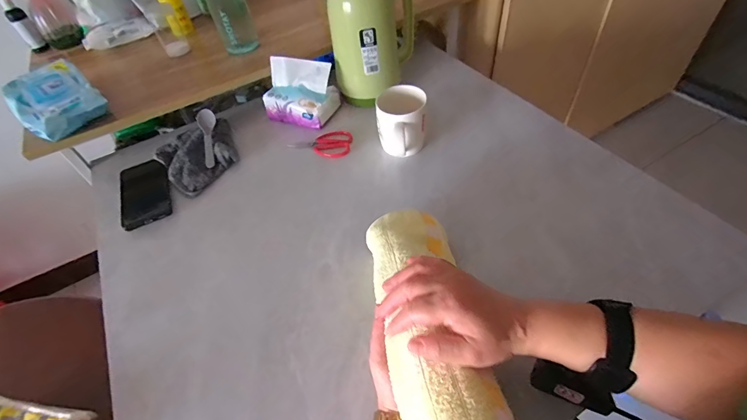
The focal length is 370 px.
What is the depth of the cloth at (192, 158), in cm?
68.4
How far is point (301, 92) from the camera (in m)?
0.671
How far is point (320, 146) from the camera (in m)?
0.679
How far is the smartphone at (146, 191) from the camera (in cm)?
64.6
